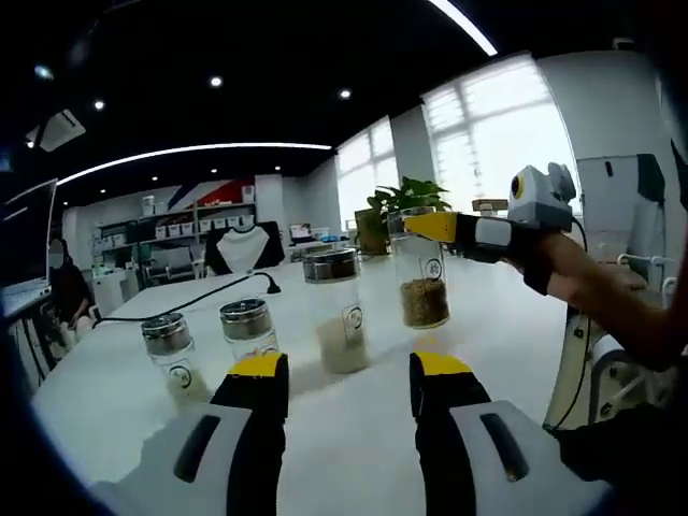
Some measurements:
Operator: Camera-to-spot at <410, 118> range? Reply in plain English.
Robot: Relative to the camera, the spot at <410, 118> sits at a depth of 2.62 metres.
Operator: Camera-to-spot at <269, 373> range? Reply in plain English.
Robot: Relative to the camera, the spot at <269, 373> sits at a depth of 0.08 metres.
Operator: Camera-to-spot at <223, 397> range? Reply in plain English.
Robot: Relative to the camera, the spot at <223, 397> sits at a depth of 0.06 metres.
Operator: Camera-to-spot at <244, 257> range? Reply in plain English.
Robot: Relative to the camera, the spot at <244, 257> sits at a depth of 1.15 metres.
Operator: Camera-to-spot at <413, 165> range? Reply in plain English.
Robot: Relative to the camera, the spot at <413, 165> sits at a depth of 2.76 metres.
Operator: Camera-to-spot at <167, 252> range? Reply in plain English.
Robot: Relative to the camera, the spot at <167, 252> sits at a depth of 3.47 metres.
